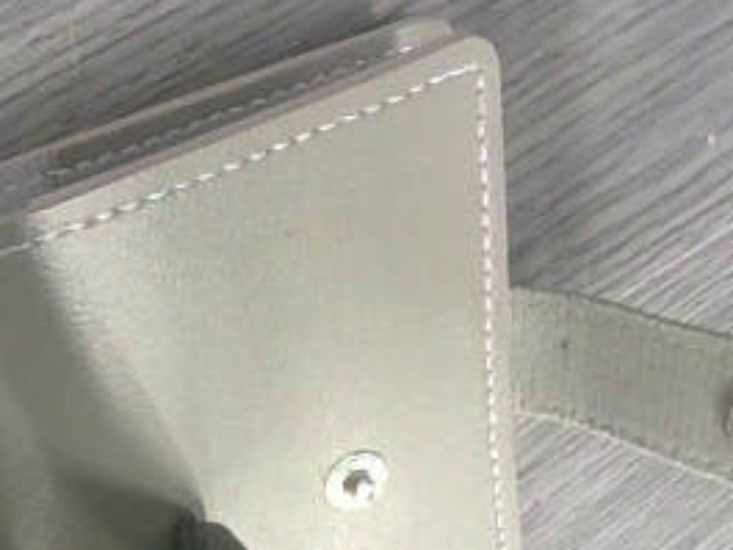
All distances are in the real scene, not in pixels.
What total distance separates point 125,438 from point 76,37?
0.04 meters

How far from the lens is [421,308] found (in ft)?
0.50

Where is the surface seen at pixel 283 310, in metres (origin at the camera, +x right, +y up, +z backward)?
(-0.010, -0.004, -0.140)

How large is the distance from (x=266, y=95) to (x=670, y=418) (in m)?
0.07

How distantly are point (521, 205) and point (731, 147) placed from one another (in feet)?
0.15

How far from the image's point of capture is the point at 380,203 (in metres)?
0.14

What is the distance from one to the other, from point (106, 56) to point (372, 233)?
0.04 m

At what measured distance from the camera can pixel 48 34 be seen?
13.1cm

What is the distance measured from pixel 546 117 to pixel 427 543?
6.4 cm

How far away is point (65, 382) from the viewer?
12.5 centimetres

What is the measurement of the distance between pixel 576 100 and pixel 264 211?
0.07m

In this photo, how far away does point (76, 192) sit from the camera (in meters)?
0.12

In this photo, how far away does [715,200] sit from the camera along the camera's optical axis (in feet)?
0.72

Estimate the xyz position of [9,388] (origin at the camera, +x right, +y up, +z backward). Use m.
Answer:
(-0.038, -0.012, -0.123)

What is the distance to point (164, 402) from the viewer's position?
13.3 cm

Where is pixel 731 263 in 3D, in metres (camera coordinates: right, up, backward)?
(0.061, 0.001, -0.228)

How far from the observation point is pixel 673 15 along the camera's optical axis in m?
0.20

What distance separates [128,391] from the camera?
130mm
